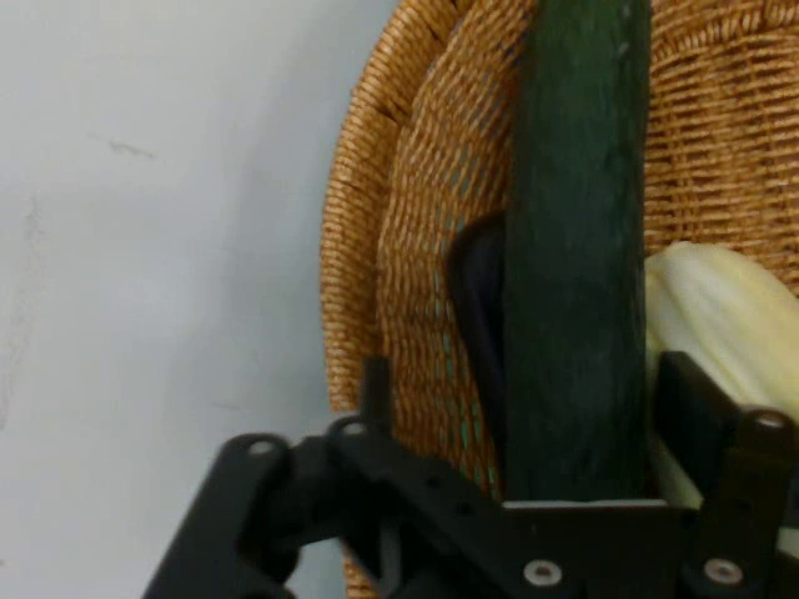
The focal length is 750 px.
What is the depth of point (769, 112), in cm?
24.8
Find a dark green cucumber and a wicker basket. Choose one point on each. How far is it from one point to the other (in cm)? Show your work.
Dark green cucumber: at (576, 448), depth ≈ 18.9 cm
Wicker basket: at (422, 155), depth ≈ 25.2 cm
Difference across the image ≈ 9.3 cm
Depth difference = 25.2 - 18.9 = 6.3 cm
Straight-line distance = √(difference across the image² + depth difference²) = √(9.3² + 6.3²) = 11.2 cm
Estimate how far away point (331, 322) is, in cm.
21.6
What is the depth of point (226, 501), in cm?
12.1
